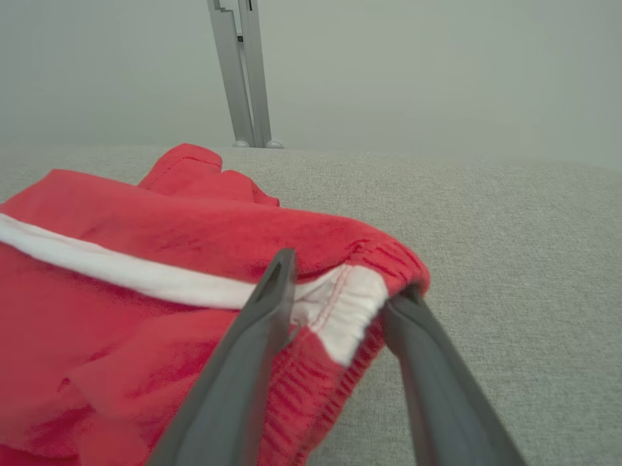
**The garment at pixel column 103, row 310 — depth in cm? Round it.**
~14 centimeters

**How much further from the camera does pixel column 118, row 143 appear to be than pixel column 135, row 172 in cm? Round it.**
~37 centimeters

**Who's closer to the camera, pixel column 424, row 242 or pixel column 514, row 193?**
pixel column 424, row 242

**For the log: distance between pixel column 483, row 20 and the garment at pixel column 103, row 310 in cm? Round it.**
~64 centimeters

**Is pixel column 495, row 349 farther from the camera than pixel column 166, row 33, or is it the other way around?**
pixel column 166, row 33

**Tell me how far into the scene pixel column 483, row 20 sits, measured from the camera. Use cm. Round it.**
~50 centimeters

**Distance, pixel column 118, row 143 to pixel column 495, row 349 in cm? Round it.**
~78 centimeters

